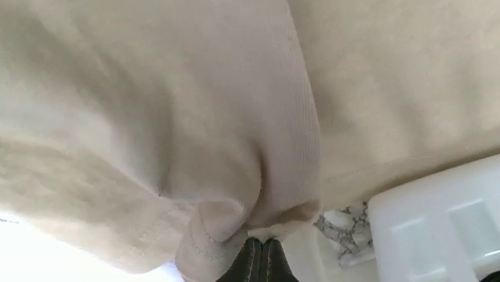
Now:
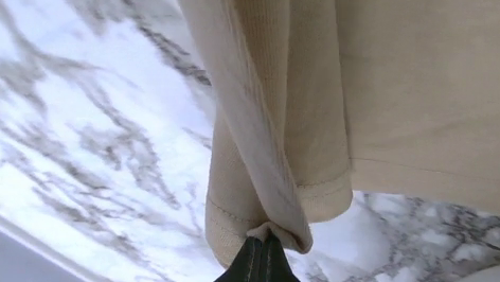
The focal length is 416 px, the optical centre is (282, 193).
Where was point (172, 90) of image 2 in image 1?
out of view
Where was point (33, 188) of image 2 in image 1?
out of view
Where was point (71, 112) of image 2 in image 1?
out of view
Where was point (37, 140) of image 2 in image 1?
out of view
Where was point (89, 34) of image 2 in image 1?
out of view
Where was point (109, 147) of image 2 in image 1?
out of view
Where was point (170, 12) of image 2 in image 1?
out of view
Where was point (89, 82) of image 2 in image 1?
out of view
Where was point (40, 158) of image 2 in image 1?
out of view
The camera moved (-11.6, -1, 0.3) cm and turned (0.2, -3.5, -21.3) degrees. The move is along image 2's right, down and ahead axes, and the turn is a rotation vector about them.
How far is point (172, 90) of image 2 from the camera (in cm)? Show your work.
In image 1: out of view, so can't triangulate
Estimated depth ≈ 17.1 cm
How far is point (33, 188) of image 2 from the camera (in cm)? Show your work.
In image 1: out of view, so can't triangulate
Estimated depth ≈ 26.7 cm
